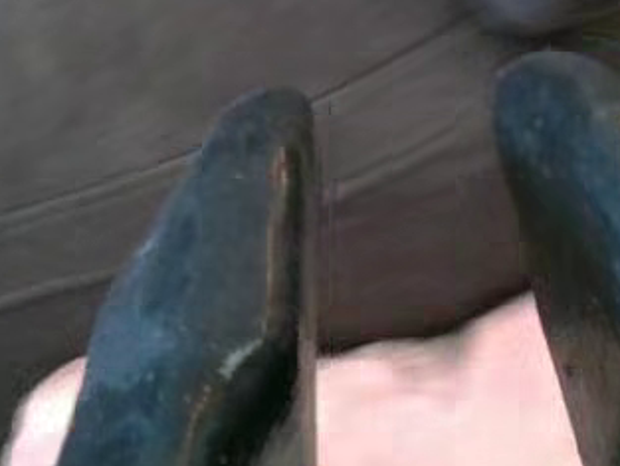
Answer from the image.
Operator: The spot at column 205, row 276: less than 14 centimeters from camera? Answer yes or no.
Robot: Yes.
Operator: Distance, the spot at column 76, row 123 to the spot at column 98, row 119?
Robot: About 9 millimeters, straight-line.
